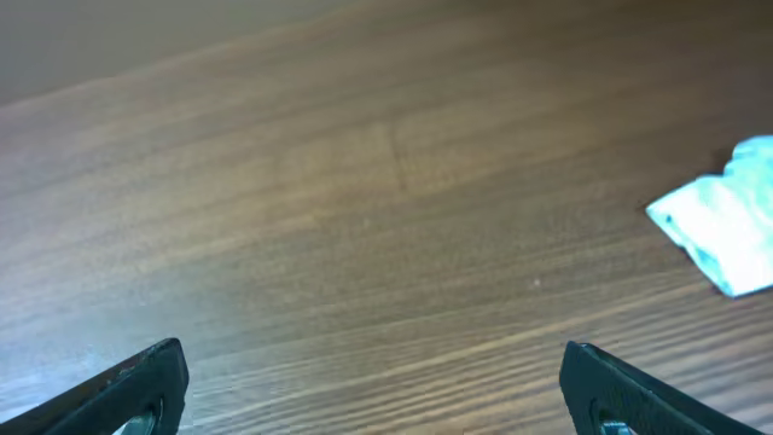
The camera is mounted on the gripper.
Prompt: Estimate the distance between the fingertips and the white garment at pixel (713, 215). (in cm) Use a full sentence.
Response: From the end effector fingertips to the white garment it is 23.0 centimeters.

